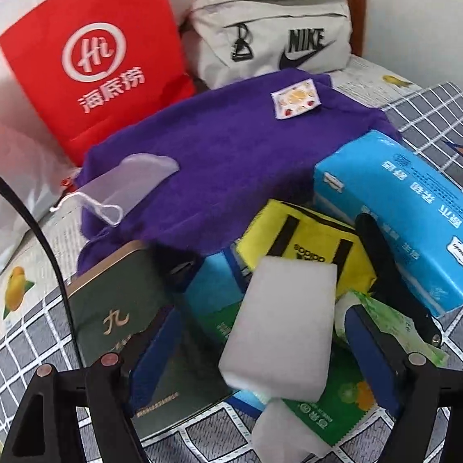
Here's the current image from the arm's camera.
Would carrying the purple towel at (238,157) to the white sponge block at (277,350) move it farther from the camera or closer to the camera? closer
If someone slid the purple towel at (238,157) over to the white sponge block at (277,350), would it travel up or down in the frame? down
So the gripper opens to 0.8 inches. Is the white sponge block at (277,350) too wide for it? yes
